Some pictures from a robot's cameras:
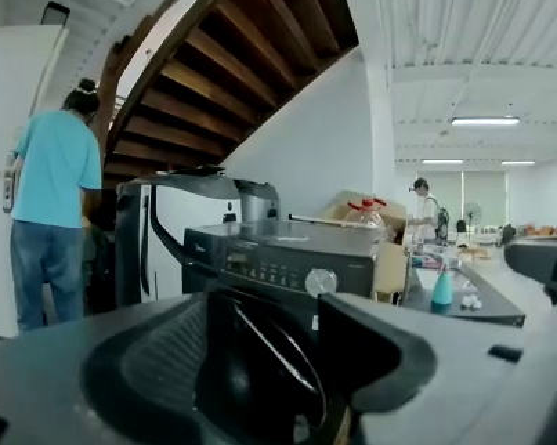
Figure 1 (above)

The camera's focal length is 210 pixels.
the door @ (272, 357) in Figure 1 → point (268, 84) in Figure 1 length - 205 centimetres
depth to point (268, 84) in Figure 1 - 172 centimetres
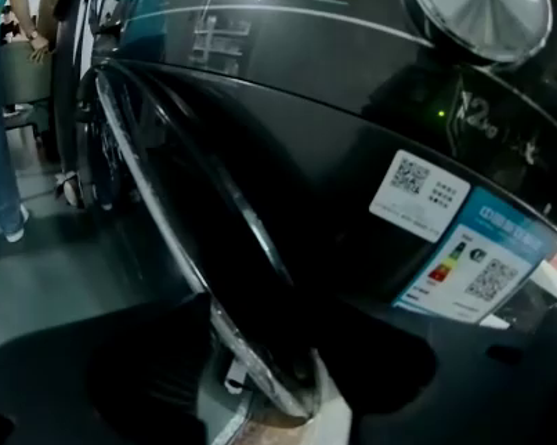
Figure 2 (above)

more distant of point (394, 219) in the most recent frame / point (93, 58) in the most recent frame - Point (93, 58) in the most recent frame
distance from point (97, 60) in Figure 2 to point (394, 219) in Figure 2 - 43 centimetres
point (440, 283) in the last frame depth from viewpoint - 10 centimetres
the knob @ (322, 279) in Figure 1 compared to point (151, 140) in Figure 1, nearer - The knob @ (322, 279) in Figure 1
